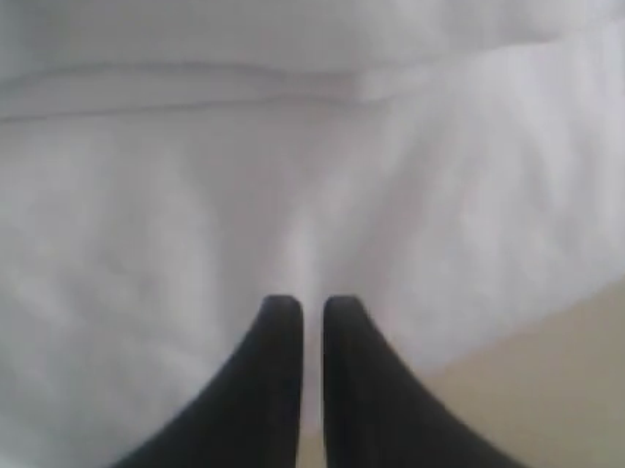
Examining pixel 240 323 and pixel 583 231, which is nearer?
pixel 240 323

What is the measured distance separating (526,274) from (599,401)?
0.077 meters

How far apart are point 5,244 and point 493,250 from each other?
0.482 feet

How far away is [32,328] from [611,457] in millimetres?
240

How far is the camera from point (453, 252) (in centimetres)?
22.4

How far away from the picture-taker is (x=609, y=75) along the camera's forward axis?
0.821 ft

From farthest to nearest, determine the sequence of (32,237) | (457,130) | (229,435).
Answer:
(457,130)
(32,237)
(229,435)

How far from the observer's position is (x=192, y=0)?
0.157 meters

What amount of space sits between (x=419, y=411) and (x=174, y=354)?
0.338 feet

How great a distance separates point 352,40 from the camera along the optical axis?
0.595 ft

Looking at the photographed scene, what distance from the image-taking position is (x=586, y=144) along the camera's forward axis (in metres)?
0.248

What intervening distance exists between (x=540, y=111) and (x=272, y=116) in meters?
0.100

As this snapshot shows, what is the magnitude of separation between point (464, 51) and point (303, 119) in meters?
0.057

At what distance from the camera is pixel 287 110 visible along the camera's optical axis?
0.182 meters

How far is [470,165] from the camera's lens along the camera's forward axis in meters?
0.219

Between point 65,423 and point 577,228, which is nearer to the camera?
point 65,423

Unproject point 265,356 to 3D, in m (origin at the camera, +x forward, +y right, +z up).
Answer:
(0.107, -0.007, -0.018)

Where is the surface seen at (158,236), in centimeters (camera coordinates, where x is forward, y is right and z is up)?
(17.1, -3.6, 0.0)

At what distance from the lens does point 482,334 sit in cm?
24.0

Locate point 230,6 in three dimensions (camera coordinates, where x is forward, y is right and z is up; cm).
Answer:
(16.3, -1.9, 5.2)

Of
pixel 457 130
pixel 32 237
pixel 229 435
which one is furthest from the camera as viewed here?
pixel 457 130

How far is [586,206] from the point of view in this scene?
253 mm

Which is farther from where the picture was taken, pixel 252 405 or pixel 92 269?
pixel 92 269
